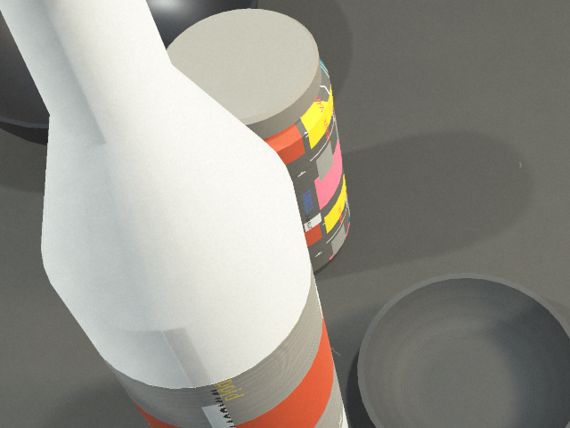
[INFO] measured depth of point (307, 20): 0.570 m
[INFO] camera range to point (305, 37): 0.376 m
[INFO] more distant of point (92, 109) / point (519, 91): point (519, 91)
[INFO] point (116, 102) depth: 0.193 m
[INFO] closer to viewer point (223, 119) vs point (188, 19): point (223, 119)
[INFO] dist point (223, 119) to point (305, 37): 0.160 m
